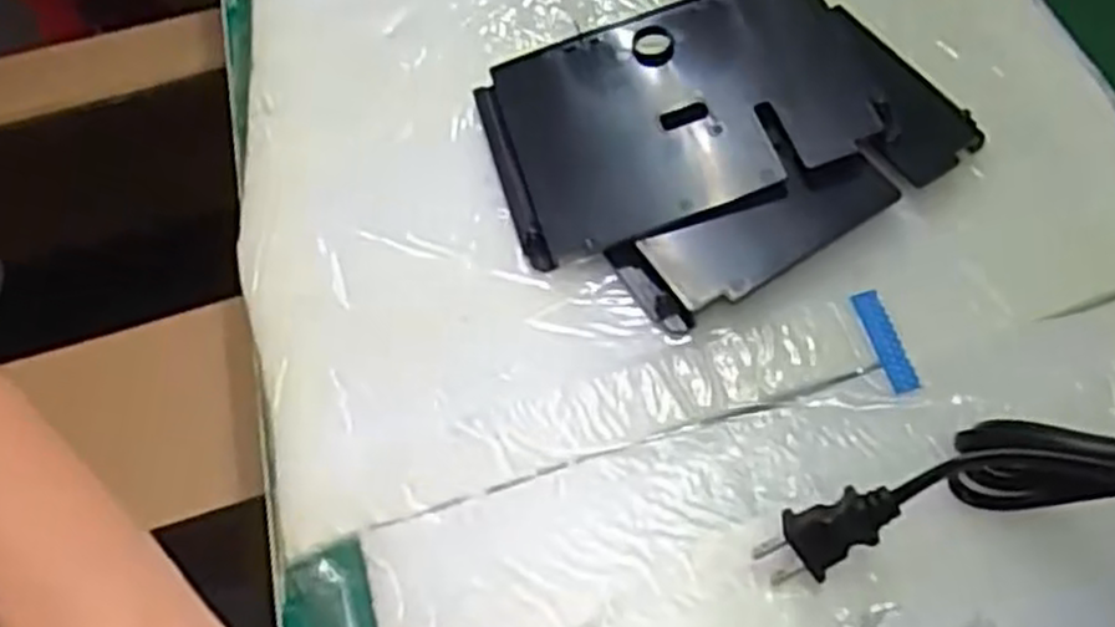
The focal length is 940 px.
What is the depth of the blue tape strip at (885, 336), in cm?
40.0
